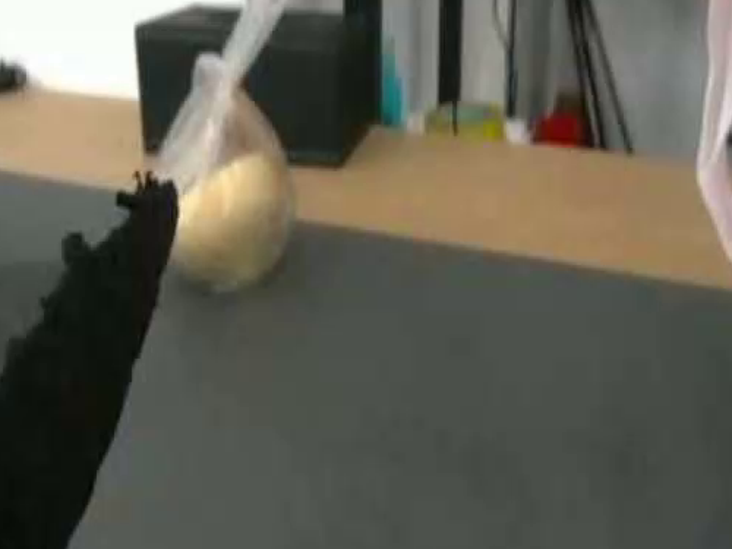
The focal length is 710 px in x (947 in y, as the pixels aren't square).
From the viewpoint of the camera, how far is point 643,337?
1.402 ft

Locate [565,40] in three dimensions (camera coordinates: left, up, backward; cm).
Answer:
(-80.7, 70.6, -277.2)

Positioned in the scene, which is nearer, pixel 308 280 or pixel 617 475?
pixel 617 475

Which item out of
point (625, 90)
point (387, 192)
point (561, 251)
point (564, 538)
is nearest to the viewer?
point (564, 538)

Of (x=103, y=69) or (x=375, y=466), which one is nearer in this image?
(x=375, y=466)

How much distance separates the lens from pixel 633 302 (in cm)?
45.9

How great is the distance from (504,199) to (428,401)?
0.256 meters

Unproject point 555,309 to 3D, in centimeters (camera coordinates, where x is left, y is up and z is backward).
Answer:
(-12.3, -1.7, -45.5)

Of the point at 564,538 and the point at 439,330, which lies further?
the point at 439,330

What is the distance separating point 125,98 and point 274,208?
48.9 cm

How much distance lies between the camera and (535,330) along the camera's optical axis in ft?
1.431

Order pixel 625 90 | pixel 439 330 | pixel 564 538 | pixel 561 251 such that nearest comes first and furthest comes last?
pixel 564 538 < pixel 439 330 < pixel 561 251 < pixel 625 90

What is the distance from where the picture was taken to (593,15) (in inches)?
99.71

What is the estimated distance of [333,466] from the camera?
0.347 meters

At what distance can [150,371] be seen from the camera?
1.355 feet

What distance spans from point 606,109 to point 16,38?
2.388 metres

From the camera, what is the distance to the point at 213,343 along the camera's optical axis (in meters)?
0.433

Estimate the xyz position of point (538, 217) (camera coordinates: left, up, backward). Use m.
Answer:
(-0.142, 0.035, -0.574)

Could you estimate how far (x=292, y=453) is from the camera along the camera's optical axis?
355mm

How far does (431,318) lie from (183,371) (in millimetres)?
149

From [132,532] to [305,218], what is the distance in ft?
0.963

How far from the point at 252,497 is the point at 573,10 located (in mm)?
2524

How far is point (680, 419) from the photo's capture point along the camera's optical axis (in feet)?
1.200
